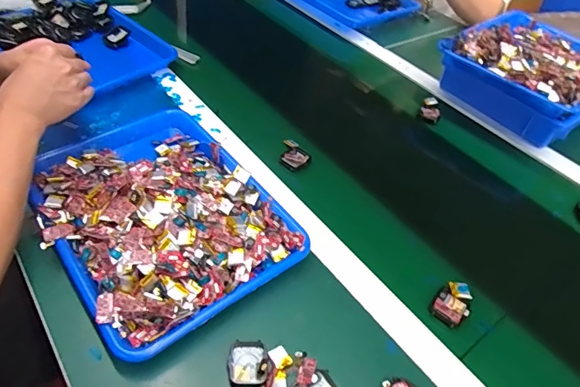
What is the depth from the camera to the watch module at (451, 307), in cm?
51.9
